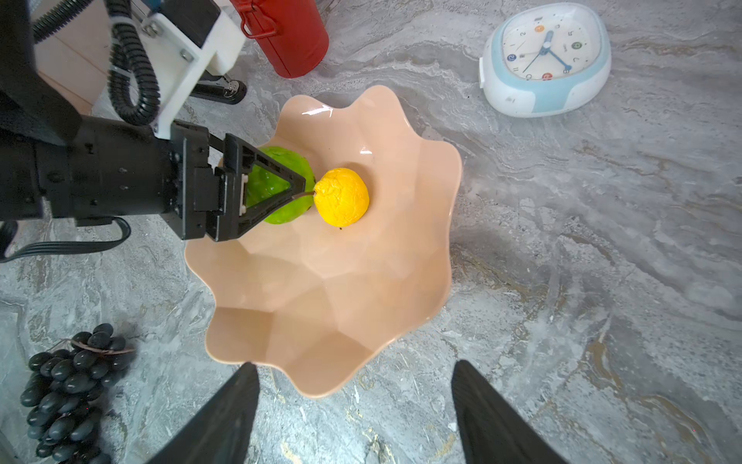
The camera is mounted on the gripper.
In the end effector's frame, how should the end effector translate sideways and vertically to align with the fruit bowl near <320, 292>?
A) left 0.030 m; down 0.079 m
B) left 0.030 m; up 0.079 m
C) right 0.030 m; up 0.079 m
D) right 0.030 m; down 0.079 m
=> A
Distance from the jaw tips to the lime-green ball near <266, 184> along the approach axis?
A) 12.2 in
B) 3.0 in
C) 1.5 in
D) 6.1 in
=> D
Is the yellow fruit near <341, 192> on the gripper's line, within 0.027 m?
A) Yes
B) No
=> A
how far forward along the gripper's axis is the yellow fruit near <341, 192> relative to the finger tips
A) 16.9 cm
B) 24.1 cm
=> A
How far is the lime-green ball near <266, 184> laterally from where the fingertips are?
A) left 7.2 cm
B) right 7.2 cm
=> A
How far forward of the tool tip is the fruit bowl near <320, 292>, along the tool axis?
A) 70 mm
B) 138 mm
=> B
